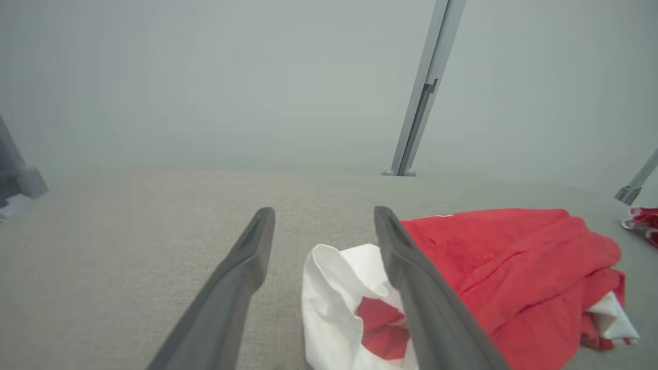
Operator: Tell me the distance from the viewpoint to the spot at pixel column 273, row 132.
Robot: 65.1 centimeters
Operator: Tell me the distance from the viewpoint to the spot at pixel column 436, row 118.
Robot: 70.9 centimeters
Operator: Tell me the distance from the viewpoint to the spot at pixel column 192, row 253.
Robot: 24.5 centimeters
